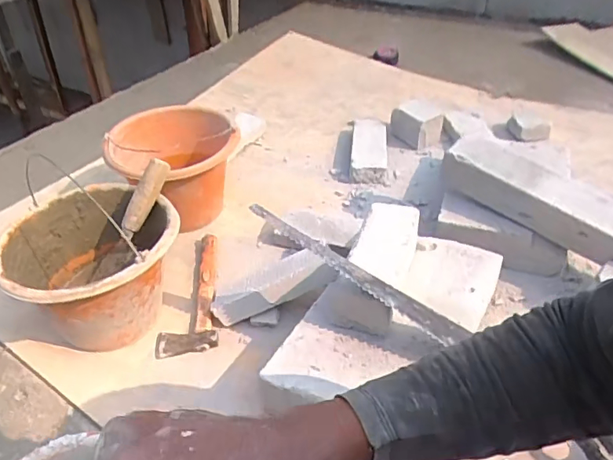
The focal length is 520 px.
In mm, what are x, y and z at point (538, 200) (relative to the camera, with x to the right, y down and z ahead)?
(363, -46, 841)

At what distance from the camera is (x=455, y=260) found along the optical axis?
81.5 centimetres

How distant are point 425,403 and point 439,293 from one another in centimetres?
39.1

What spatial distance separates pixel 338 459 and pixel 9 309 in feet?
2.280

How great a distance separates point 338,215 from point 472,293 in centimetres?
34.5

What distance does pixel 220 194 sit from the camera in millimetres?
1033

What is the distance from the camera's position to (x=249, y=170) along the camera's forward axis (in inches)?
46.69

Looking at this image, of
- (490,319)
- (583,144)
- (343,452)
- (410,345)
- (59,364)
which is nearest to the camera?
(343,452)

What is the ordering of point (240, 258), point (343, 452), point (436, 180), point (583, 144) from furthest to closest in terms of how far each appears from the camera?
1. point (583, 144)
2. point (436, 180)
3. point (240, 258)
4. point (343, 452)

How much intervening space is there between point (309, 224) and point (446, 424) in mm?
647

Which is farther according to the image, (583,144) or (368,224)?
(583,144)

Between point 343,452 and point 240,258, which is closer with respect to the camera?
point 343,452

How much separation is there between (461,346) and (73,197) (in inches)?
26.36

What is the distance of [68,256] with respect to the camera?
0.830 m

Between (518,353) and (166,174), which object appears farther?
(166,174)

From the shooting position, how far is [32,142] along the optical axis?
4.517 feet

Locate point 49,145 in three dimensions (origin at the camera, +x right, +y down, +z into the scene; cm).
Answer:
(-72.2, -23.7, 140.8)

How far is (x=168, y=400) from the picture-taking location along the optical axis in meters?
0.713

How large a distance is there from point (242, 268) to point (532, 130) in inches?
33.12

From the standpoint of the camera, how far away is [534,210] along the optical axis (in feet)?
2.791

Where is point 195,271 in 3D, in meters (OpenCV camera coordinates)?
(-0.202, 0.076, 0.929)

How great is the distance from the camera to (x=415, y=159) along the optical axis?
4.091 feet

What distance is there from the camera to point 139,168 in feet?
2.930
